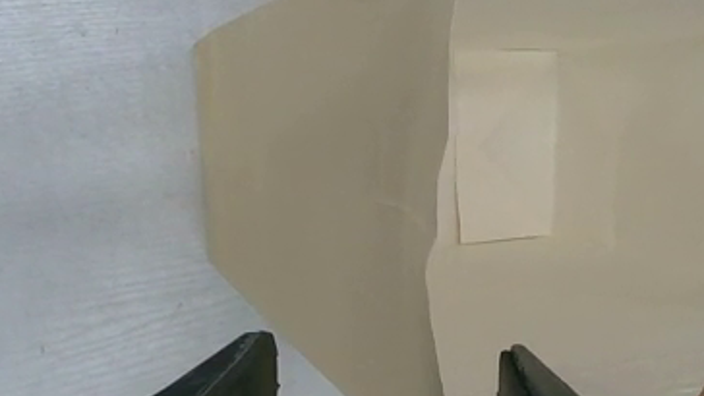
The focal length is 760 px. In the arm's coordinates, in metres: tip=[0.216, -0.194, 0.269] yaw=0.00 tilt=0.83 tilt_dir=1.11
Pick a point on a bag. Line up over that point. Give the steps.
Bag: at (579, 138)
Where the gripper would land: (183, 224)
Gap right in the picture ≈ 0.217 m
Gap up in the picture ≈ 0.043 m
Picture right, in the arm's axes = (cos(yaw), sin(yaw)) = (cos(0.00), sin(0.00)) = (1.000, 0.000)
Picture up, in the arm's axes = (-sin(yaw), cos(yaw)) = (0.000, 1.000)
Move = gap right * picture right + gap up * picture up = 0.217 * (1.000, 0.000) + 0.043 * (0.000, 1.000) = (0.217, 0.043) m
Goal = tip + move = (0.216, -0.194) + (0.217, 0.043) = (0.433, -0.151) m
Distance to move = sqrt(0.217^2 + 0.043^2) = 0.221 m
Lined up before moving (within 0.02 m)? 0.221 >= 0.02, so no
